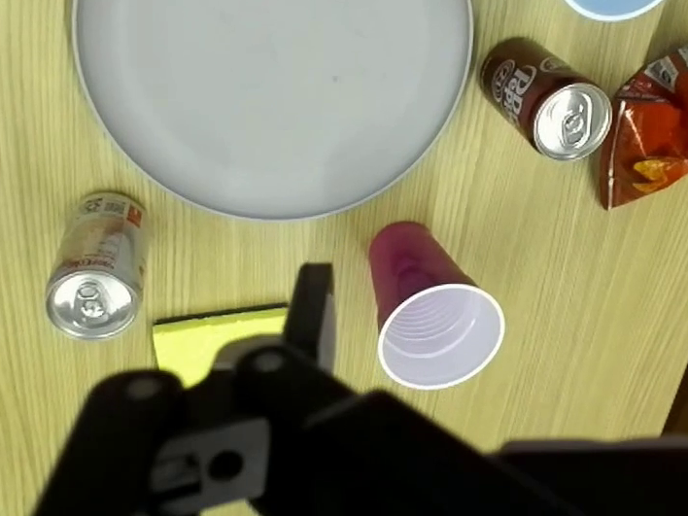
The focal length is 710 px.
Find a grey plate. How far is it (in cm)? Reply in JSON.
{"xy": [271, 17], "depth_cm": 48.2}
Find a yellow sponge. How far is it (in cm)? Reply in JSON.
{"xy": [189, 338], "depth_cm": 57.6}
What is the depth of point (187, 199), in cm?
51.8
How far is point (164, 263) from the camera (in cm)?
55.7
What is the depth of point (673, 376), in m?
0.75
